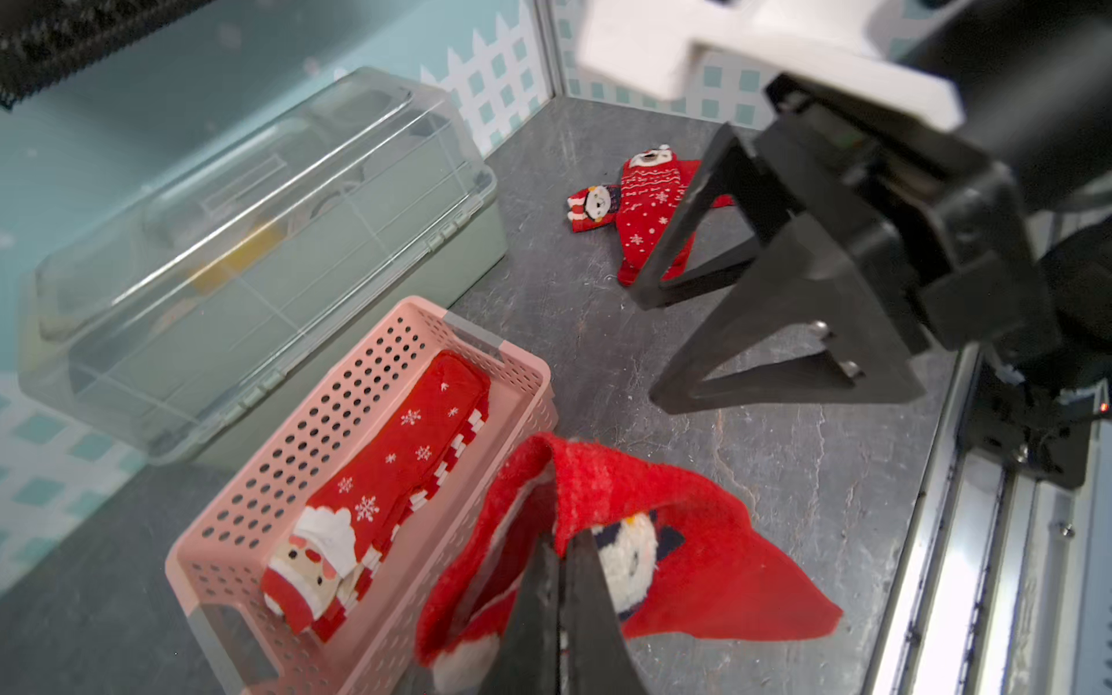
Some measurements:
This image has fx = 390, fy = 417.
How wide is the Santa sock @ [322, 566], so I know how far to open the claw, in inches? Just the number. 3.2
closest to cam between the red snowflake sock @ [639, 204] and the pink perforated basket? pink perforated basket
